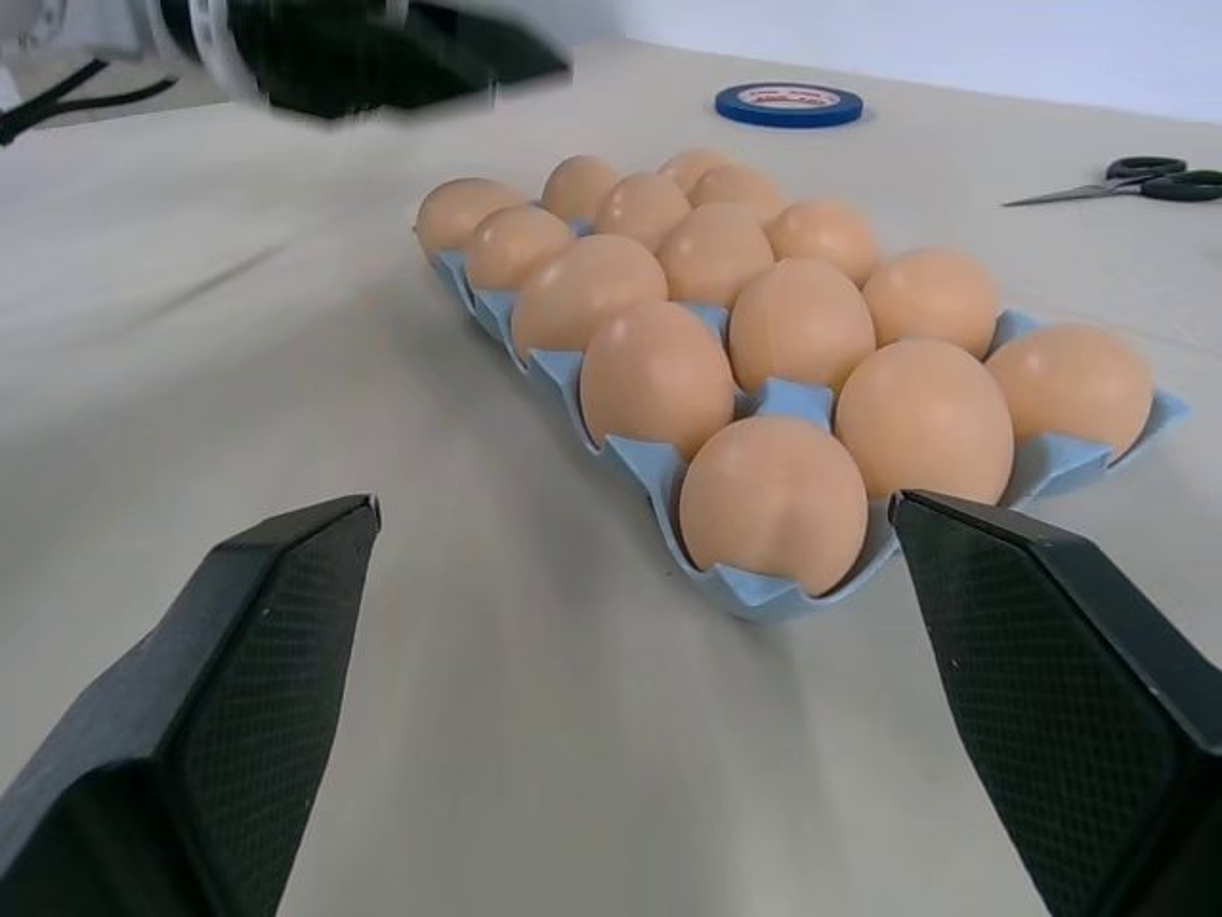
Any idea how wide the egg at (774, 505) is? I need it in meters.
~0.040 meters
Please report the distance between the lens and the egg at (774, 505). I need it in meters.
~0.153 meters
